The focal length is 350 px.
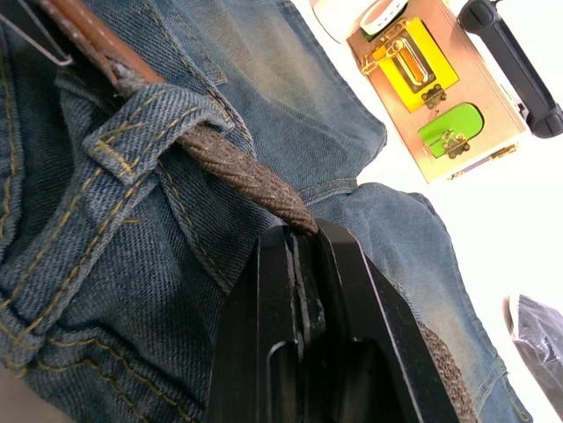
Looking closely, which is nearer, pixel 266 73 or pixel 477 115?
pixel 266 73

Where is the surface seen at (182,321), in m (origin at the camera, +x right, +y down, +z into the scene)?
(-0.025, 0.029, 0.087)

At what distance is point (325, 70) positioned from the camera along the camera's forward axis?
37.2 centimetres

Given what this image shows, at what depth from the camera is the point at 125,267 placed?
0.083 m

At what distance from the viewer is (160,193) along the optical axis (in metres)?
0.092

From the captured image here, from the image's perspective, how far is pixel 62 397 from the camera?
7.5 cm

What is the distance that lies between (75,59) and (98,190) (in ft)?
0.117

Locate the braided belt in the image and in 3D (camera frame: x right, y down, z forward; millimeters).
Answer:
(238, 172), at (-11, -9, 86)

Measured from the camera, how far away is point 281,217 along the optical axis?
8.9 cm

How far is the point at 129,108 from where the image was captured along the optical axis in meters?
0.074

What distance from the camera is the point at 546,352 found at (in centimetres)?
38.9

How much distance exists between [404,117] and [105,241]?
1.515ft

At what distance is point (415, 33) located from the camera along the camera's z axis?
0.451 meters

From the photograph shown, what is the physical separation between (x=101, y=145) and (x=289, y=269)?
0.048m

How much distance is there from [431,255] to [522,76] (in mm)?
267

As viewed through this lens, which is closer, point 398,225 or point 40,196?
point 40,196

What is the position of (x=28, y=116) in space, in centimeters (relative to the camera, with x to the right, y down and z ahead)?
(-7.6, -2.7, 10.1)

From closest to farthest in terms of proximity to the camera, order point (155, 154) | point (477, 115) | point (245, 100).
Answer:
point (155, 154) < point (245, 100) < point (477, 115)
